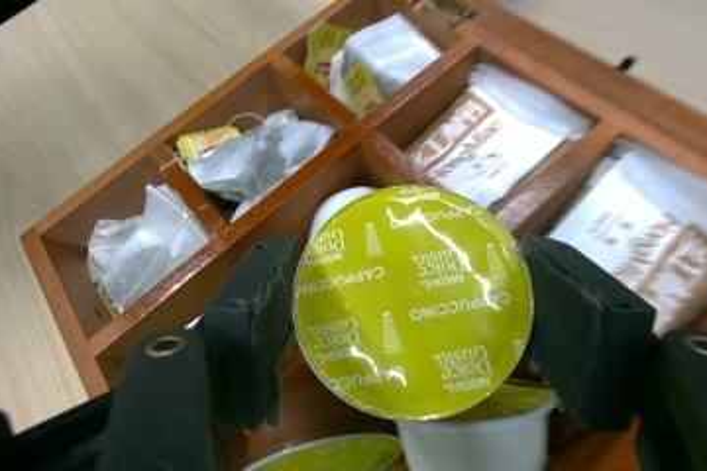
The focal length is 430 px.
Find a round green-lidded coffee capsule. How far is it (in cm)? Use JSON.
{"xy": [413, 307], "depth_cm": 8.6}
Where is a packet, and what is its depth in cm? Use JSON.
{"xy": [656, 224], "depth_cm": 13.7}
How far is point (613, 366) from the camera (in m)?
0.068
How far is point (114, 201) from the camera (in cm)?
17.7
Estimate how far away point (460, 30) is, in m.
0.171
